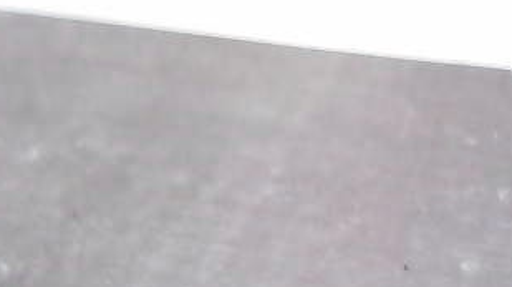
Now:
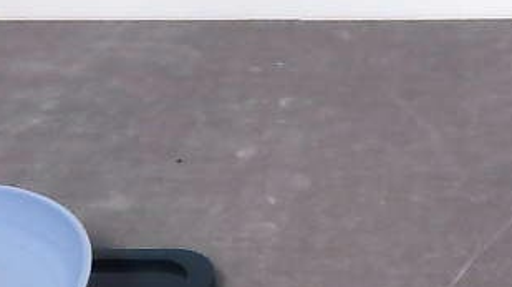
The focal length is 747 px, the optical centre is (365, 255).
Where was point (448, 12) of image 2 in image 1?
out of view
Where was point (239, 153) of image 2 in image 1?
[463, 265]
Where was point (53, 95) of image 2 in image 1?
[280, 155]
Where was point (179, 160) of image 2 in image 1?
[406, 266]
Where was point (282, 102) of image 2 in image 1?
[501, 194]
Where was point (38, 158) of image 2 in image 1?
[275, 245]
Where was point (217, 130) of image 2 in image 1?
[440, 228]
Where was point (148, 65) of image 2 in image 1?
[365, 122]
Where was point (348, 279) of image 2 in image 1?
out of view
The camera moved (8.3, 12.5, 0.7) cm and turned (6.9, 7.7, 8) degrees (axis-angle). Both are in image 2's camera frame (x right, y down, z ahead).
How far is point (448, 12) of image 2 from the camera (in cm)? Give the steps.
In image 1: out of view, so can't triangulate
Depth by eye ≈ 69.7 cm
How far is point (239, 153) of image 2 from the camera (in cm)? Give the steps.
In image 1: (463, 265)
Lens distortion: small
Corrected for the turn = (463, 265) rotated by (-6.9, -7.7, -8) degrees = (369, 348)
Parallax in y = 348 - 153 = 195 px
Pixels from centre = 348 - 255 = 93 px
Depth = (focal length · move down - pixels from centre · move ahead) / parallax = (747 · 12.5 - 93 · 0.7) / 195 = (9337.5 - 65.1) / 195 = 9272.4 / 195 = 47.6 cm
